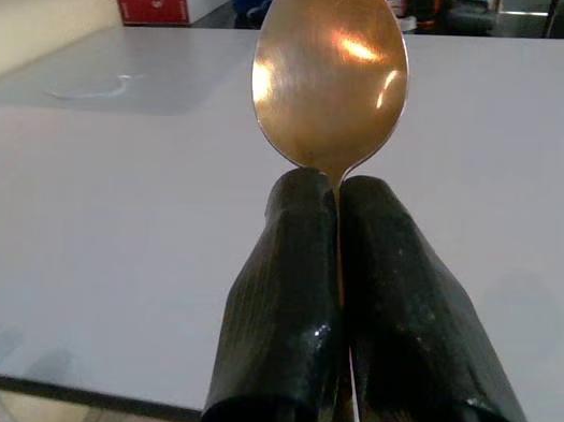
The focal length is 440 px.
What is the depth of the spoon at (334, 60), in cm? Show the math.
Actual size ≈ 5.0 cm
Endpoints: (268, 140), (385, 1)
Apparent size = √((385 − 268)² + (140 − 1)²) = 182 px
Depth = focal length × actual size ÷ apparent size = 440 × 5.0 ÷ 182 = 12.1 cm
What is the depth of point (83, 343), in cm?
22.1
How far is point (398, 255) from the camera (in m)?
0.065
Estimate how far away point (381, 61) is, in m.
0.116
